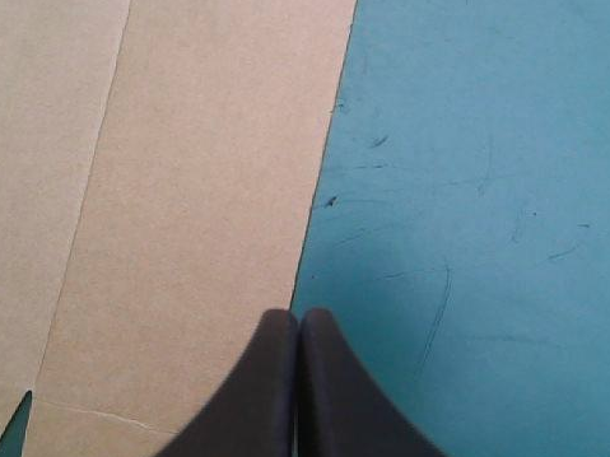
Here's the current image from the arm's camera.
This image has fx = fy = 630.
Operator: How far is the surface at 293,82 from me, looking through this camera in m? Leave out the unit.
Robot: 0.268
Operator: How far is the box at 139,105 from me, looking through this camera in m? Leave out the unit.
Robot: 0.271
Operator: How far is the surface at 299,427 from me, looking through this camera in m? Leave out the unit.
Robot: 0.106
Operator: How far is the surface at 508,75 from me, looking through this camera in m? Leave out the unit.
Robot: 0.263
